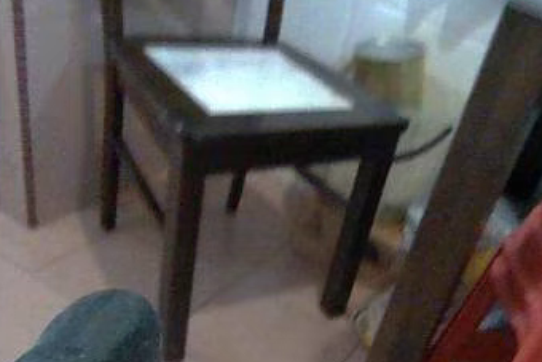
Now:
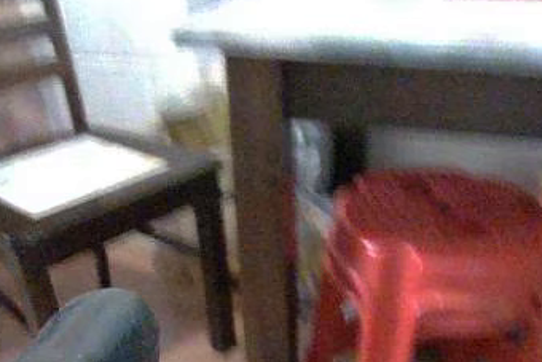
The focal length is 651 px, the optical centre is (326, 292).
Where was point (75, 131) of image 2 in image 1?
[264, 40]
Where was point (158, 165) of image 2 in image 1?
[343, 103]
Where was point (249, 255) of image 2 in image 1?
[428, 233]
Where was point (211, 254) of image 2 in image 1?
[358, 214]
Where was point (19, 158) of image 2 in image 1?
[204, 49]
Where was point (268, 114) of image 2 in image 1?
[522, 91]
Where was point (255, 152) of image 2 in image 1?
[487, 126]
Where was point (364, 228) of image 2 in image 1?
out of view
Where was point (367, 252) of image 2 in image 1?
out of view
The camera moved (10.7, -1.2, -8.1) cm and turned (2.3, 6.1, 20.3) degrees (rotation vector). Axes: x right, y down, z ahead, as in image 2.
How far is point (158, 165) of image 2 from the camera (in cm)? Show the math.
Same point in image 1: (343, 103)
Lens distortion: small
With the camera's turn undone = (343, 103) rotated by (-2.3, -6.1, -20.3) degrees = (213, 147)
Disparity in x = 213 - 158 = 55 px
Pixels from centre = 213 - 326 = -113 px
Depth = (focal length × move right - pixels from centre × move ahead) / disparity = (651 × 10.7 - (-113) × (-8.1)) / 55 = (6965.7 - 915.3) / 55 = 6050.4 / 55 = 110.0 cm
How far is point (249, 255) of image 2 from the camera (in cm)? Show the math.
Same point in image 1: (428, 233)
Lens distortion: small
With the camera's turn undone = (428, 233) rotated by (-2.3, -6.1, -20.3) degrees = (337, 240)
Disparity in x = 337 - 249 = 88 px
Pixels from centre = 337 - 326 = 11 px
Depth = (focal length × move right - pixels from centre × move ahead) / disparity = (651 × 10.7 - 11 × (-8.1)) / 88 = (6965.7 - (-89.1)) / 88 = 7054.8 / 88 = 80.2 cm
